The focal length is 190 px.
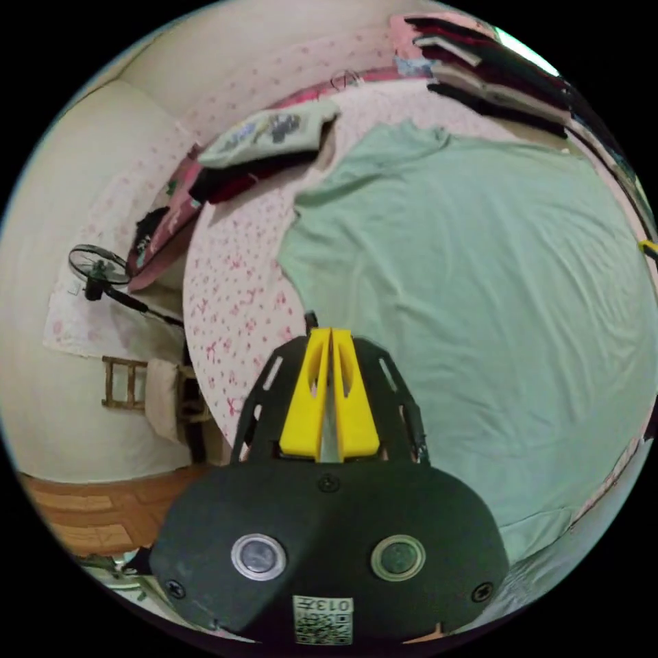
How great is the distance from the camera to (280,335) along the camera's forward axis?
8.81 inches

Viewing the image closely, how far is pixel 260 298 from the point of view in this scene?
248 millimetres

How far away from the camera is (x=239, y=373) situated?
0.778 feet

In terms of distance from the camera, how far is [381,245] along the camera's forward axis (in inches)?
7.78

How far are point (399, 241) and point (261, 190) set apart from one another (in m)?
0.332

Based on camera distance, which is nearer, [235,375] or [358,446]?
[358,446]

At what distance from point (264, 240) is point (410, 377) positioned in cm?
28.2

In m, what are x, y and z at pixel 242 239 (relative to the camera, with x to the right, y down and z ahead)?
(-0.163, -0.169, 0.302)

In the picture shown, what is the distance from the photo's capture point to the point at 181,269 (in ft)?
3.680

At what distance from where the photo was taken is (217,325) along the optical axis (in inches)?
10.81

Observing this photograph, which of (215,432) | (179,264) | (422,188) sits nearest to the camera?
(422,188)

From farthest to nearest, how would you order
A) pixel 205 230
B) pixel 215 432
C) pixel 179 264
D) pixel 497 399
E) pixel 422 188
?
1. pixel 215 432
2. pixel 179 264
3. pixel 205 230
4. pixel 422 188
5. pixel 497 399

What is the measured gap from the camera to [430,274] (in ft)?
0.564

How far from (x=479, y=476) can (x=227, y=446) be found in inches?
69.54

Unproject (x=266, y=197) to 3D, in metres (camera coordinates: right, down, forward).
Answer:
(-0.129, -0.266, 0.311)

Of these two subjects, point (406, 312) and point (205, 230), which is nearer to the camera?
point (406, 312)

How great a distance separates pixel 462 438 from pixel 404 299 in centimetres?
14.2

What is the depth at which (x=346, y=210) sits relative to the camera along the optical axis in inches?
8.87

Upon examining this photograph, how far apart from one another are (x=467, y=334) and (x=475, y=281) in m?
0.055

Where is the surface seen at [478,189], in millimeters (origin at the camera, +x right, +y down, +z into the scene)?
(191, -188, 164)

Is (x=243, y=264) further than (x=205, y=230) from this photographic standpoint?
No

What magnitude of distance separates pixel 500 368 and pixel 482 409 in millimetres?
40

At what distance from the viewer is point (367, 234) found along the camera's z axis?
0.677 feet
